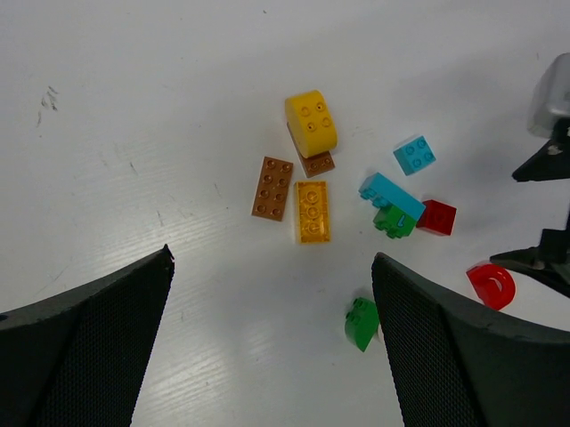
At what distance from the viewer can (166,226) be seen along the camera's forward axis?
35.1cm

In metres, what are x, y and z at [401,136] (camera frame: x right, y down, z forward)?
(0.135, -0.091, 0.399)

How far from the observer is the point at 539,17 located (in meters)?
0.44

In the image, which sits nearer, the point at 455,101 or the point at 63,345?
the point at 63,345

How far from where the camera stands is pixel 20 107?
34.0cm

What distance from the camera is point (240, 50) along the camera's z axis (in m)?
0.38

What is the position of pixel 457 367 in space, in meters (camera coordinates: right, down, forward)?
(0.038, 0.033, 0.075)

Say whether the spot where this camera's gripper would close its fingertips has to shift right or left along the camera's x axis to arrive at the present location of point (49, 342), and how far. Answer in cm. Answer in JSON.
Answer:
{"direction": "left", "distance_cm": 4.4}

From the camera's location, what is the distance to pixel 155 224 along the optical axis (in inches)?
13.76

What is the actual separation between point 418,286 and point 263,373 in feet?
0.96

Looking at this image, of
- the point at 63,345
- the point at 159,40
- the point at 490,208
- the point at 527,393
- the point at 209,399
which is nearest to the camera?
the point at 527,393

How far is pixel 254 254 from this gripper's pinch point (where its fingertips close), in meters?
0.21

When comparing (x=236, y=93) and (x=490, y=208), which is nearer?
(x=236, y=93)

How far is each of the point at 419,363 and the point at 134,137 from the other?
1.123ft

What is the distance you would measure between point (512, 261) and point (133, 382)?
28.7 centimetres

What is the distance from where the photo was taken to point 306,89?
387mm

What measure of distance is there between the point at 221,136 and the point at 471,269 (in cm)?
31.7

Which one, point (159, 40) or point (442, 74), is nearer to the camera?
point (159, 40)

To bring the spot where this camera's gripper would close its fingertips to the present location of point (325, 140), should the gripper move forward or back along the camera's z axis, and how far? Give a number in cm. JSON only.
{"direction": "forward", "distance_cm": 19.1}

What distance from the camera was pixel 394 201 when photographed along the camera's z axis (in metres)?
0.36

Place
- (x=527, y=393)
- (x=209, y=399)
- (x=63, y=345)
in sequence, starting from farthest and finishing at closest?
(x=209, y=399), (x=63, y=345), (x=527, y=393)

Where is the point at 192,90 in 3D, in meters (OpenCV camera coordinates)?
(-0.096, -0.133, 0.367)

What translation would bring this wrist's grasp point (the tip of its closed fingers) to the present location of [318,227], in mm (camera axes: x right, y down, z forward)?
(41, -6, 209)

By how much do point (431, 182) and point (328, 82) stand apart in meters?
0.17

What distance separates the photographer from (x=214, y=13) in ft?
1.24

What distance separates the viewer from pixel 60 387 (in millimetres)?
77

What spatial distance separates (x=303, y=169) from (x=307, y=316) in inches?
6.14
